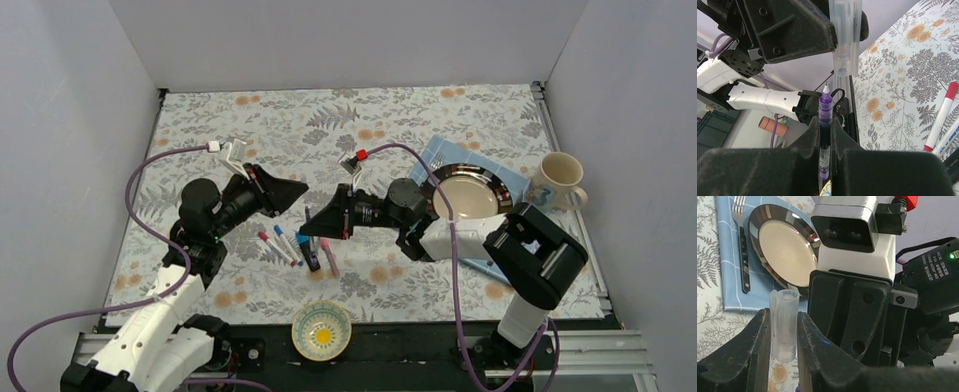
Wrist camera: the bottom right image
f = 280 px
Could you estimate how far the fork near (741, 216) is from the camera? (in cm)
52.2 cm
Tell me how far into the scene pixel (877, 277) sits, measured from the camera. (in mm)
212 mm
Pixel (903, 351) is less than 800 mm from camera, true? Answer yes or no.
yes
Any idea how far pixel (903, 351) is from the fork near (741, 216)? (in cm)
38.2 cm
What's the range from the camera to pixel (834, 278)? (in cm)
20.5 cm
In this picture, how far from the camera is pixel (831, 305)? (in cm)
20.2 cm
